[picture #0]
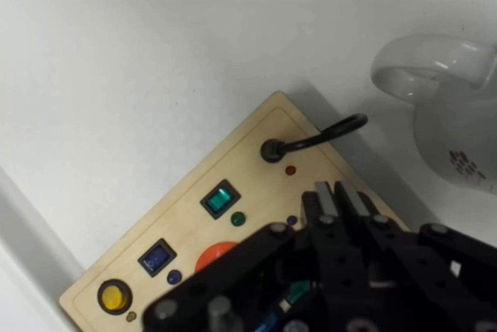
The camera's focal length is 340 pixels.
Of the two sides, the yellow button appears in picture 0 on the left.
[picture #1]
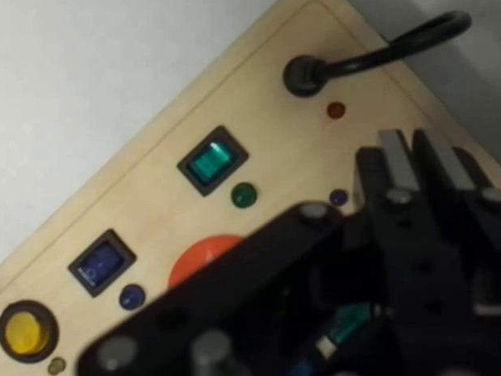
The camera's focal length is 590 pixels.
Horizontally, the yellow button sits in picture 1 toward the left.
